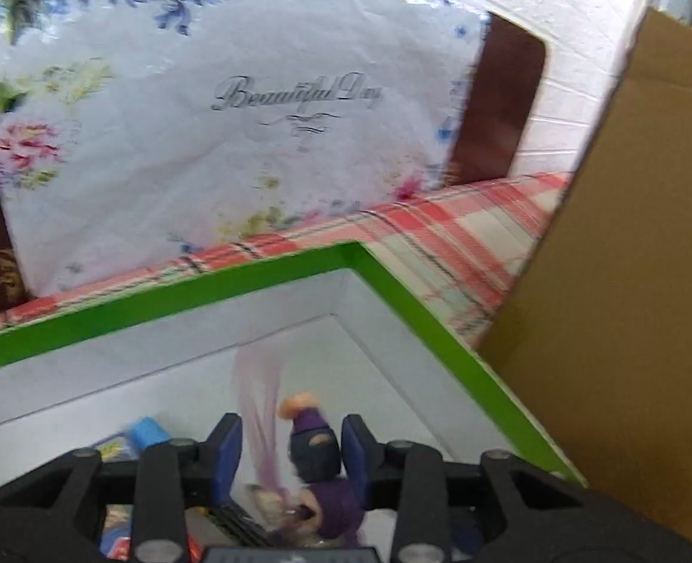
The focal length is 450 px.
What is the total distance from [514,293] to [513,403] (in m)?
0.069

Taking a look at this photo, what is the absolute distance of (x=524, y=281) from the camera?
0.244 metres

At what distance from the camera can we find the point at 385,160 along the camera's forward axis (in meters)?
0.444

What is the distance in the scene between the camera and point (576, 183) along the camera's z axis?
20.5cm

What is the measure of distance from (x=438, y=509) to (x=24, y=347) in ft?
0.629

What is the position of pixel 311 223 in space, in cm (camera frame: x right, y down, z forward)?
(-3.3, -5.6, 42.5)

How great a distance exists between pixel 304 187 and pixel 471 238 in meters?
0.189

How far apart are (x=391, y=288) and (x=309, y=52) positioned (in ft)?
0.615

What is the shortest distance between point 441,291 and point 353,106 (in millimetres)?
177

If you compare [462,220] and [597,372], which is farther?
[462,220]

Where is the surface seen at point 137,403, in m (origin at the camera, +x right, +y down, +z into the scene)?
(-0.114, 0.067, 0.219)

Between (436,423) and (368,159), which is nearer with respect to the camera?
(436,423)

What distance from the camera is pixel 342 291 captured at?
0.995 ft

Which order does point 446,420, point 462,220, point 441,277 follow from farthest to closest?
point 462,220
point 441,277
point 446,420

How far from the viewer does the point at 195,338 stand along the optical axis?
0.240 m

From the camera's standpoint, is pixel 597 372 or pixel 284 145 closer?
pixel 597 372

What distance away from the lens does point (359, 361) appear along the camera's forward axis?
292 mm

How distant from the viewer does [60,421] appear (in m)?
0.194

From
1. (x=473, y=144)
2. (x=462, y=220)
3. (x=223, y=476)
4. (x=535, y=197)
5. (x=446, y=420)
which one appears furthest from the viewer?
(x=535, y=197)

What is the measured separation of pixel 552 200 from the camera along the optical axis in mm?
648

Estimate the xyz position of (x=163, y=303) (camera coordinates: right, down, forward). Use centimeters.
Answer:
(-9.2, 1.0, 21.0)

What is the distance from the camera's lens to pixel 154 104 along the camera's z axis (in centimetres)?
24.8

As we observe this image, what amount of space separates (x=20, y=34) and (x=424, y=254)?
364 mm
